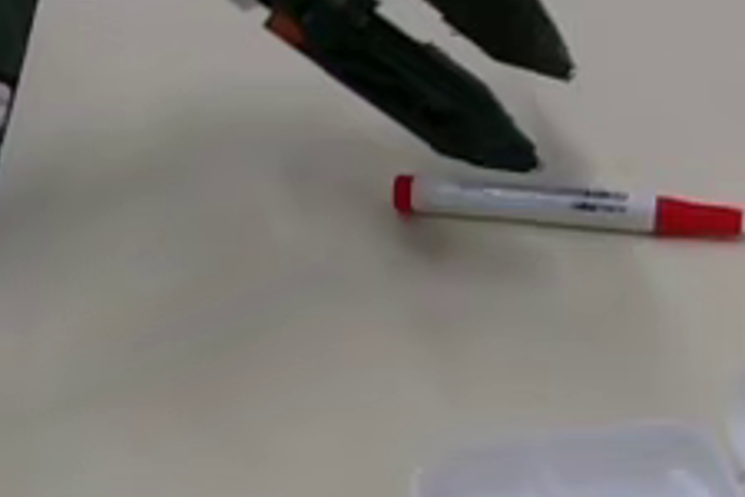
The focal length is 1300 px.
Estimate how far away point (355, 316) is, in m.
0.43
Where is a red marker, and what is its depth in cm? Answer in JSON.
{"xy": [422, 197], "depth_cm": 47.7}
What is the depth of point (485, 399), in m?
0.40
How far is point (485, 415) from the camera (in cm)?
39.7
